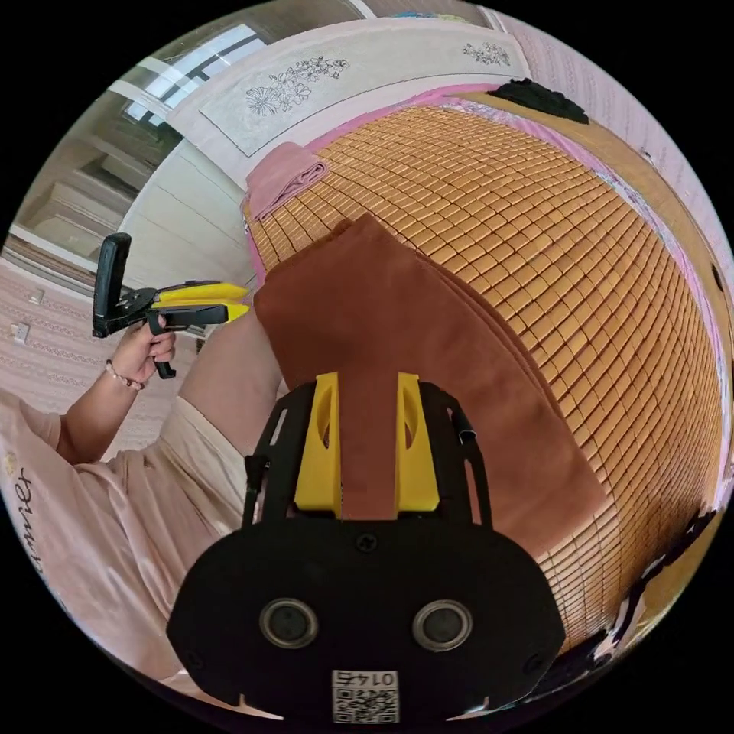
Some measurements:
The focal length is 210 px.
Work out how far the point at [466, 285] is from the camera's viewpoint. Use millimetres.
267mm

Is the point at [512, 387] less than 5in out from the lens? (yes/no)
No

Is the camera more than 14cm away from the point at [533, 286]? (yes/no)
Yes

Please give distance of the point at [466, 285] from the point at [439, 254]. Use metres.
0.074m

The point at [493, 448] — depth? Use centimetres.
21.1cm

